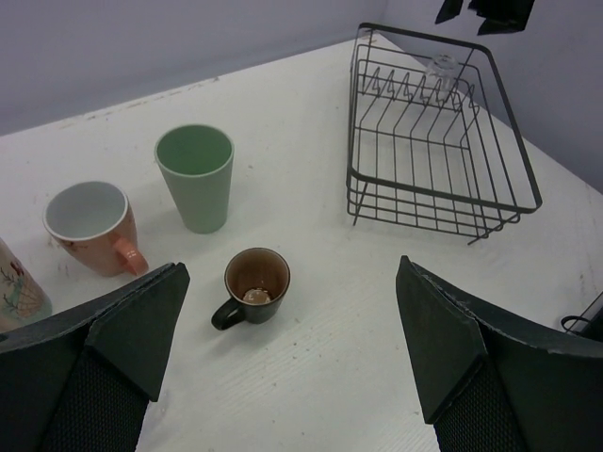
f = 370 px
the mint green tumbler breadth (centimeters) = 7.1
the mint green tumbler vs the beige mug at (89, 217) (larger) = mint green tumbler
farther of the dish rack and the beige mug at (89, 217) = dish rack
